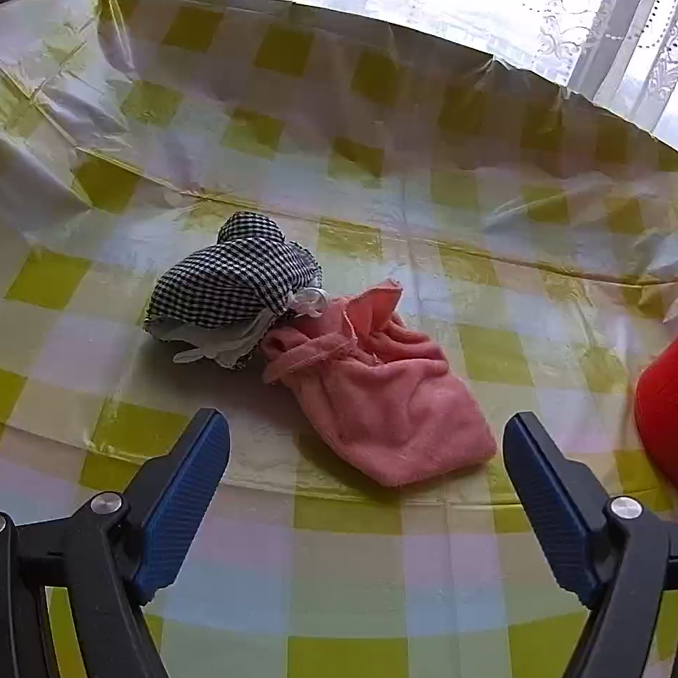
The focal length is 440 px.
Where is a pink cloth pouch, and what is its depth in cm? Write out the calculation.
Position in the image: (373, 384)
Endpoints: (321, 316), (427, 477)
Apparent span = √((427 − 321)² + (477 − 316)²) = 193 px
Physical span ≈ 10.5 cm
Depth = focal length × physical span / apparent span = 440 × 10.5 / 193 = 23.9 cm
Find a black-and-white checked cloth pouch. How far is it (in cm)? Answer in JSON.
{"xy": [250, 271], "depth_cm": 21.6}
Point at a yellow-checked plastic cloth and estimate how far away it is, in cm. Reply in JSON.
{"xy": [52, 148], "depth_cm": 28.2}
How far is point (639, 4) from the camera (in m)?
0.447
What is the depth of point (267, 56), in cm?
41.8
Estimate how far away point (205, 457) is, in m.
0.096
